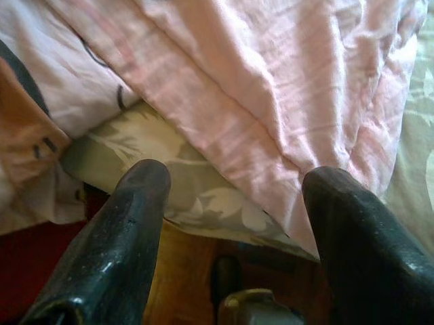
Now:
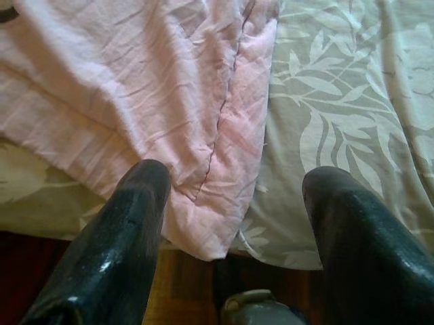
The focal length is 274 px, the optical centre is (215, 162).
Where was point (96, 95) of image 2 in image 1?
[257, 81]
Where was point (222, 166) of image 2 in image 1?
[359, 172]
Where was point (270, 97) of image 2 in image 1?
[403, 112]
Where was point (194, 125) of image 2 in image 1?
[339, 128]
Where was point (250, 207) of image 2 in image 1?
hidden
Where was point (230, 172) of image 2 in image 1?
[368, 180]
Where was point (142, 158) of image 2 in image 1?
[284, 151]
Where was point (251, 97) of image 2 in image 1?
[392, 110]
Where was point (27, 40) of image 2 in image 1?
[195, 18]
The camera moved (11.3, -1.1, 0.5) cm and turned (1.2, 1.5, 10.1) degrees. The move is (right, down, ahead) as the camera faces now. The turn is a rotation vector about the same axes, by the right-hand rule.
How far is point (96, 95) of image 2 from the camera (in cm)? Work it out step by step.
In image 1: (257, 81)
Lens distortion: small
Corrected for the turn = (257, 81) rotated by (-1.2, -1.5, -10.1) degrees = (235, 82)
Shift in x = 235 - 96 = 139 px
Pixels from centre = 235 - 215 = 20 px
Depth = (focal length * move right - pixels from centre * move ahead) / shift = (274 * 11.3 - 20 * 0.5) / 139 = (3096.2 - 10) / 139 = 3086.2 / 139 = 22.2 cm
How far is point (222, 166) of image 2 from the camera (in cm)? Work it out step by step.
In image 1: (359, 172)
Lens distortion: small
Corrected for the turn = (359, 172) rotated by (-1.2, -1.5, -10.1) degrees = (350, 153)
Shift in x = 350 - 222 = 128 px
Pixels from centre = 350 - 215 = 135 px
Depth = (focal length * move right - pixels from centre * move ahead) / shift = (274 * 11.3 - 135 * 0.5) / 128 = (3096.2 - 67.5) / 128 = 3028.7 / 128 = 23.7 cm
